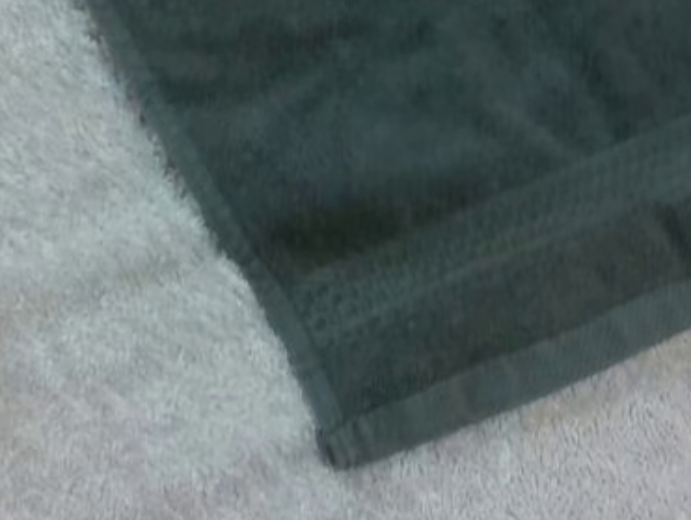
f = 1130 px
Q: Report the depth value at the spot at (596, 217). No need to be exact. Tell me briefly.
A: Roughly 407 millimetres.
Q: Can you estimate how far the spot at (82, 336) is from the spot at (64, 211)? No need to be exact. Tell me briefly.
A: Somewhere around 41 millimetres.
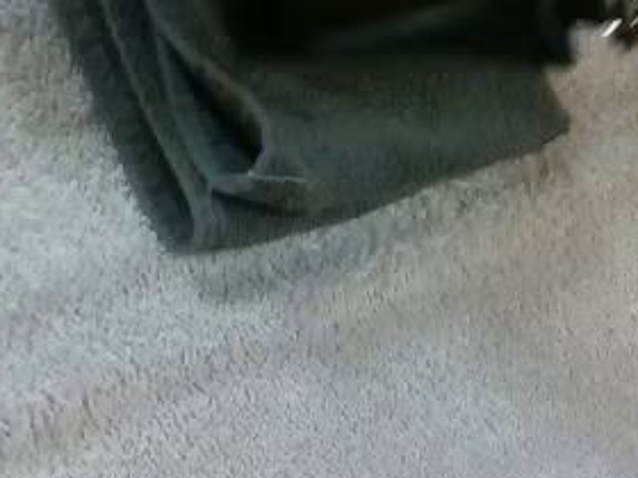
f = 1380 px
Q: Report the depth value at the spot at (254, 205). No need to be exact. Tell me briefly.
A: Roughly 367 millimetres.
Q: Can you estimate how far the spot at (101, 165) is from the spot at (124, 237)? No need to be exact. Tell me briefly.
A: Somewhere around 20 millimetres.
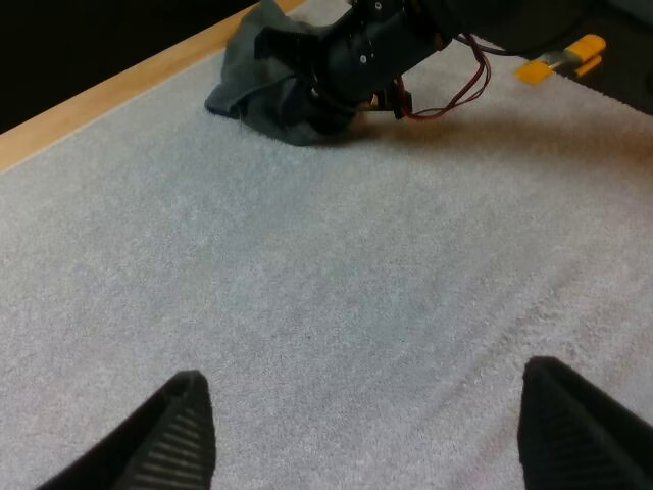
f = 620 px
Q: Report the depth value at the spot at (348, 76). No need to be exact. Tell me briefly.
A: Roughly 508 millimetres.
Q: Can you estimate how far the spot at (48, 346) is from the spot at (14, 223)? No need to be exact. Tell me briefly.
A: Somewhere around 134 millimetres.
